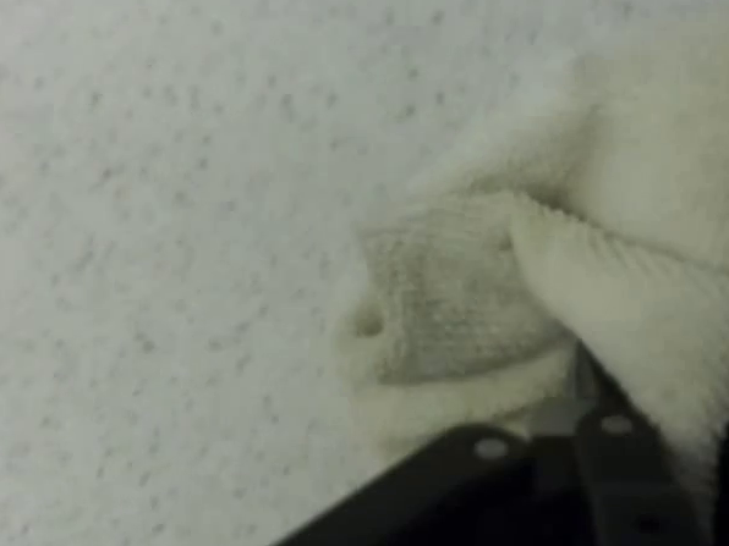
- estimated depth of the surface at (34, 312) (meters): 0.203
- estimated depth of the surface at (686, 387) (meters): 0.134
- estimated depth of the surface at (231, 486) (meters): 0.206
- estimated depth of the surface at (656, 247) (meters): 0.140
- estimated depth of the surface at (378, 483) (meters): 0.114
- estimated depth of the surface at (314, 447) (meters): 0.202
